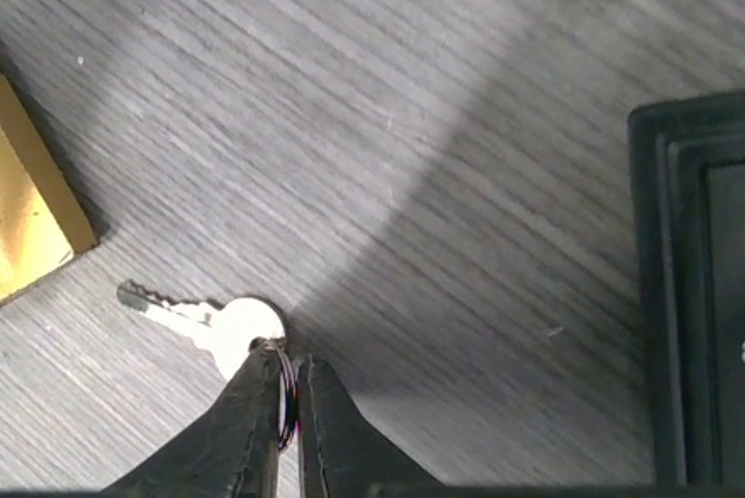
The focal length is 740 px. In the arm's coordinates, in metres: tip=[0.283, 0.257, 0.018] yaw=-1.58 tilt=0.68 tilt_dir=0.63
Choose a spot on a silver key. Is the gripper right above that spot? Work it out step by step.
Silver key: at (226, 328)
Where the gripper would land: (298, 360)
Offset right in the picture ≈ -0.017 m
Offset up in the picture ≈ 0.005 m
Picture right, in the arm's axes = (cos(yaw), sin(yaw)) = (cos(-1.58), sin(-1.58)) = (-0.009, -1.000)
Picture up, in the arm's axes = (-sin(yaw), cos(yaw)) = (1.000, -0.009)
Move = offset right × picture right + offset up × picture up = -0.017 × (-0.009, -1.000) + 0.005 × (1.000, -0.009) = (0.005, 0.017) m
Target = tip + move = (0.283, 0.257) + (0.005, 0.017) = (0.288, 0.274) m
Length of the move = √(0.005² + 0.017²) = 0.018 m
Lined up (within 0.02 m)? 0.018 < 0.02, so yes
